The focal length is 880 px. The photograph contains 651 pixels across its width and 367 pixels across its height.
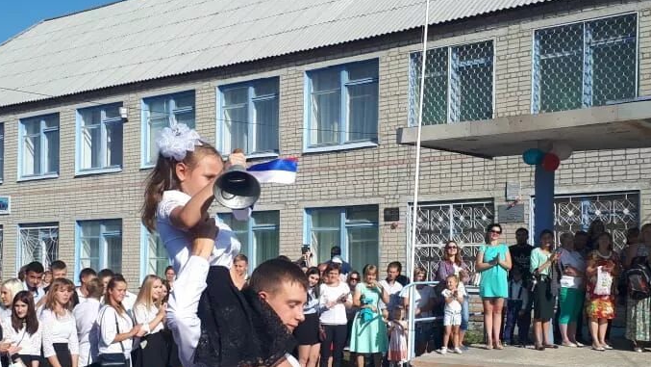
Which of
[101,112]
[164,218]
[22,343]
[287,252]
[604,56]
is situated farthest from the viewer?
[101,112]

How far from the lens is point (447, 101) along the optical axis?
55.1 feet

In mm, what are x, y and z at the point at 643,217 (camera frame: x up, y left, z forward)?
(-531, -4963, 13812)

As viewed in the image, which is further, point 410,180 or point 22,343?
point 410,180

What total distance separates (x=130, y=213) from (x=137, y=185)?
0.75m

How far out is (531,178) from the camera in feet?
49.7

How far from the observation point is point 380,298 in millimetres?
11737

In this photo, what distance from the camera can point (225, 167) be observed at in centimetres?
293

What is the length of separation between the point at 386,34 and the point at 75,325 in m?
10.9

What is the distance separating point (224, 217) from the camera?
804 inches

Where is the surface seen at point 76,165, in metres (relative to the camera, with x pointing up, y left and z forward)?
(0.50, 6.76, 23.63)

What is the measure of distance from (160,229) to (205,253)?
0.29 m

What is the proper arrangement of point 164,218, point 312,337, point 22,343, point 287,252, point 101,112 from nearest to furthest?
point 164,218 < point 22,343 < point 312,337 < point 287,252 < point 101,112

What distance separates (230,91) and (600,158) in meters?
9.34

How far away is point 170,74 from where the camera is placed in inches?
842

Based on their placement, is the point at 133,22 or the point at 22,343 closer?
the point at 22,343

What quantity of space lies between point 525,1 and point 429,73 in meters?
2.32

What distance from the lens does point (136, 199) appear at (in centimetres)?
2222

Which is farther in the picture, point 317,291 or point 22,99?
point 22,99

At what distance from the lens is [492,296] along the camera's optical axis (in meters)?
11.4

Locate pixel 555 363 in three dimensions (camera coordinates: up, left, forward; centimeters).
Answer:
(-205, -261, 995)

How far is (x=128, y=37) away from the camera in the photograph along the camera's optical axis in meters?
25.8

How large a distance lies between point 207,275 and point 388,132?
48.3ft
